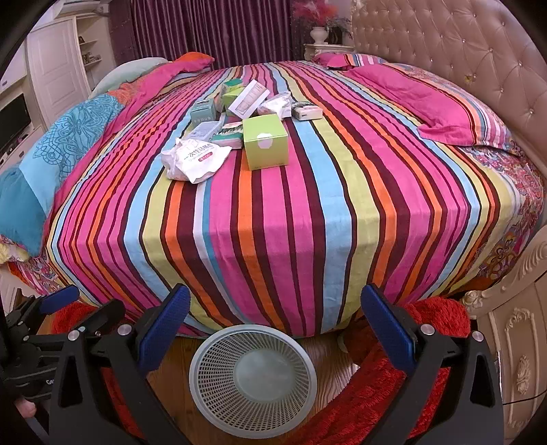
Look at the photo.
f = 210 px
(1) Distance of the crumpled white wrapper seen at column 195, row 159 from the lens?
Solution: Approx. 26.3 cm
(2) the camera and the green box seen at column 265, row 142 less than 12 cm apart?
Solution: No
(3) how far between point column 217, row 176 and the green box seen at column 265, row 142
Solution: Approx. 8.3 cm
